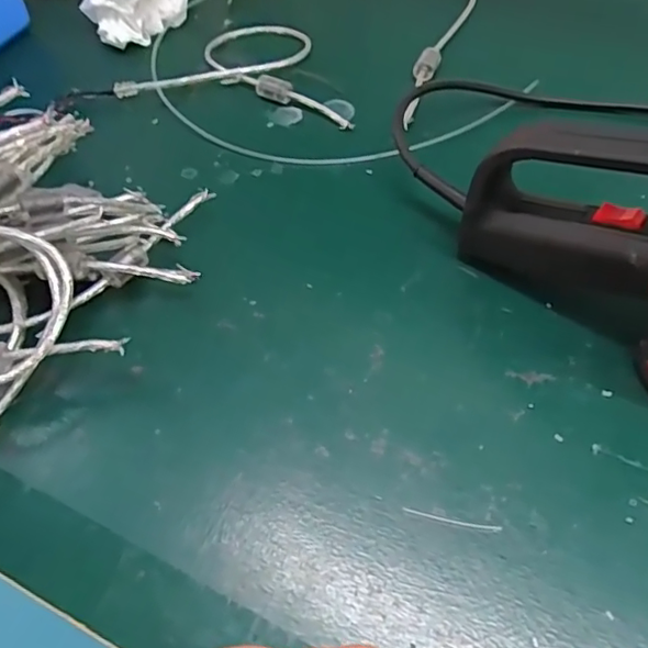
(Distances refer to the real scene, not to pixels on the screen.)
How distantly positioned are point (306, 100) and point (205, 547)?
328 mm

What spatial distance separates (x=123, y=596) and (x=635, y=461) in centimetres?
25.0

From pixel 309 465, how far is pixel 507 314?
0.141m

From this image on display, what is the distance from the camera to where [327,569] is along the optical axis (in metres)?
0.276

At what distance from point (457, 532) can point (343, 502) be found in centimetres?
5.5

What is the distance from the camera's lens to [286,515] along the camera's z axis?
0.289 metres

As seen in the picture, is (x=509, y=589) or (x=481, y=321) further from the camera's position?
(x=481, y=321)

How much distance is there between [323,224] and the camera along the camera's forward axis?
396mm

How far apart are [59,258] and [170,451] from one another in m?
0.115

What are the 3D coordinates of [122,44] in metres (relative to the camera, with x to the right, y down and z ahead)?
(-0.166, -0.230, 0.503)

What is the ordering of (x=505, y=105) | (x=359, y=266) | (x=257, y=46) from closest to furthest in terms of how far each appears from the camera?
(x=359, y=266) < (x=505, y=105) < (x=257, y=46)

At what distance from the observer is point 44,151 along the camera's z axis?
347 mm

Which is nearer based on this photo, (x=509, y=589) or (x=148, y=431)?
(x=509, y=589)

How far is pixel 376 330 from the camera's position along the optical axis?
0.350m

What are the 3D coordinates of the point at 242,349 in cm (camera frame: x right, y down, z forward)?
(-4.6, 1.5, 34.5)

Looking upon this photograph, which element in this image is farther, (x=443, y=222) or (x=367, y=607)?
(x=443, y=222)

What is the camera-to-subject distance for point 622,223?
0.967ft

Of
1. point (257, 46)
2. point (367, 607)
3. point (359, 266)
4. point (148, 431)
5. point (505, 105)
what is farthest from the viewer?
point (257, 46)

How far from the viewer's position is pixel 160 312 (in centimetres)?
36.4

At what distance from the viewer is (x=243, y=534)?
285mm

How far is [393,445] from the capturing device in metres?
0.310

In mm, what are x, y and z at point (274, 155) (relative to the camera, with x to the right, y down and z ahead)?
(-36, -121, 439)

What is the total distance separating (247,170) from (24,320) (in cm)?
17.8
